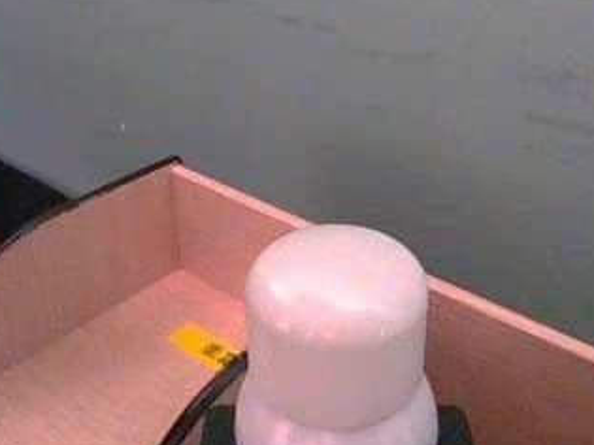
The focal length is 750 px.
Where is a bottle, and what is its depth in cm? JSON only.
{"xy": [336, 402], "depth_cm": 12.9}
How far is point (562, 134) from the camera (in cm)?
30.1
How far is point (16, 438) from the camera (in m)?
0.26
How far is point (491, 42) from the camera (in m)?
0.30
